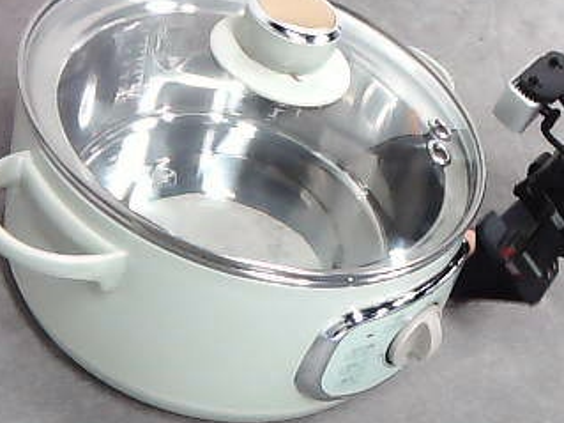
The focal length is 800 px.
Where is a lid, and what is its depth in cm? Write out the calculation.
Location: (276, 87)
Opposite edges: (29, 29), (471, 218)
Size in the image = √((471 − 29)² + (218 − 29)²) = 481 px
True size ≈ 23.7 cm
Distance = focal length × true size ÷ size in the image = 800 × 23.7 ÷ 481 = 39.4 cm
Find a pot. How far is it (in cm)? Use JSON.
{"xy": [232, 319], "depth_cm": 35.8}
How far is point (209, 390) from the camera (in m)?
0.398
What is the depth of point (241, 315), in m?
0.356
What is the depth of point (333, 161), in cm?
52.0
